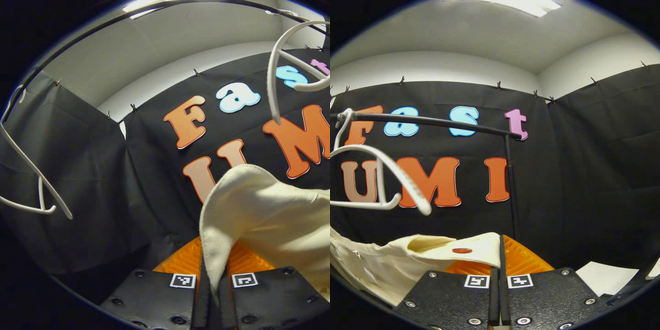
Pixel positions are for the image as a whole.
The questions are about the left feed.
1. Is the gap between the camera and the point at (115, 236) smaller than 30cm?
no
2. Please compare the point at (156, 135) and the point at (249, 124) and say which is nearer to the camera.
point at (249, 124)
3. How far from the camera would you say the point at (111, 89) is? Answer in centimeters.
143.7
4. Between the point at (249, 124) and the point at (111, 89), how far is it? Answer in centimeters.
157.8
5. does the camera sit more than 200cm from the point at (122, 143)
no
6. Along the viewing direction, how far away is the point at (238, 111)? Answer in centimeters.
60.6
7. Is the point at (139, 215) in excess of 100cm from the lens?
no
